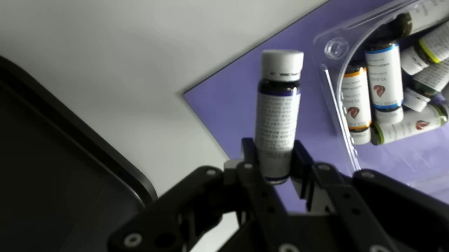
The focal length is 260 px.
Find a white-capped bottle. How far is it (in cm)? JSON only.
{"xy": [279, 115], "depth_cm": 14.9}
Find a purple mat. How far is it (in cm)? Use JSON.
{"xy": [227, 104], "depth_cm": 25.4}
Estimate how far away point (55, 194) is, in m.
0.218
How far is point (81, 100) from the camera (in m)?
0.252
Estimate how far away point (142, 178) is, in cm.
29.1
